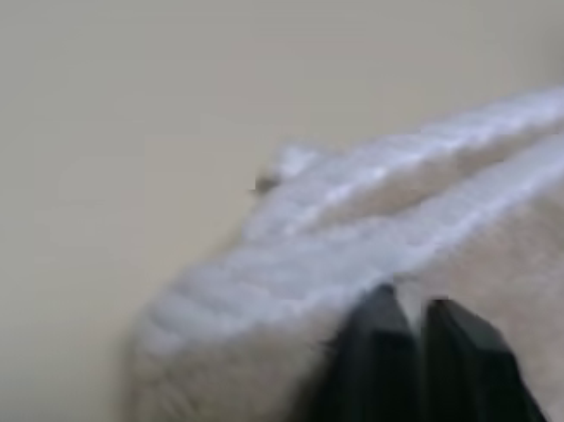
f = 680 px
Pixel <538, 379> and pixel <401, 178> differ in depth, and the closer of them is pixel <538, 379>.
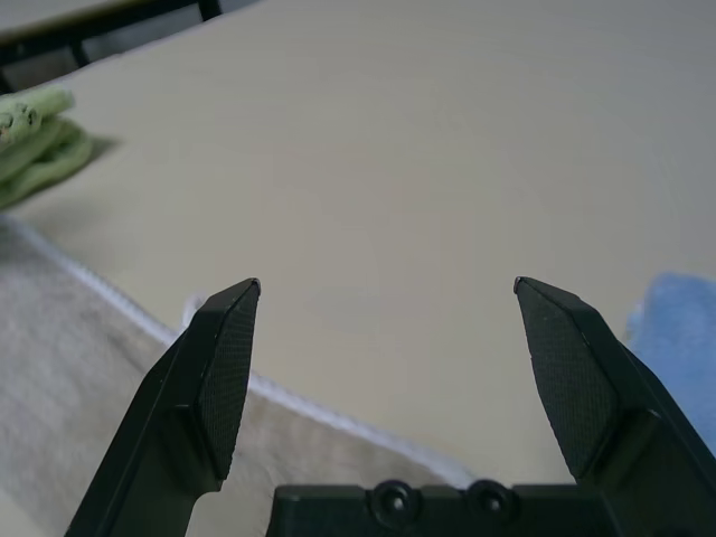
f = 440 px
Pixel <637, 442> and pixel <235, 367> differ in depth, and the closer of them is pixel <637, 442>.
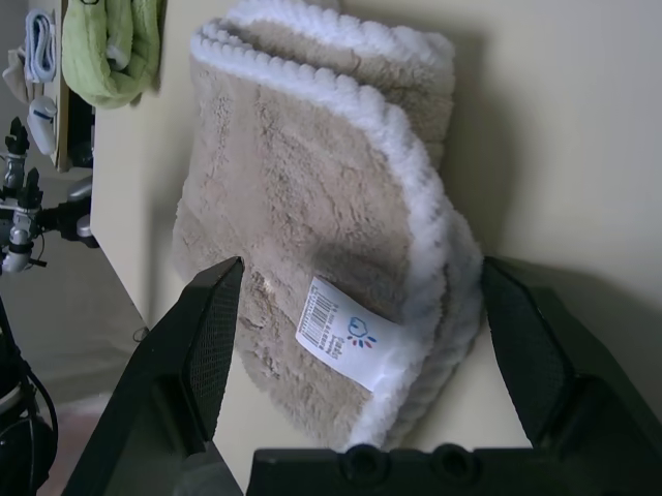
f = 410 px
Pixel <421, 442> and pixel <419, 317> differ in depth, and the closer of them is pixel <419, 317>.
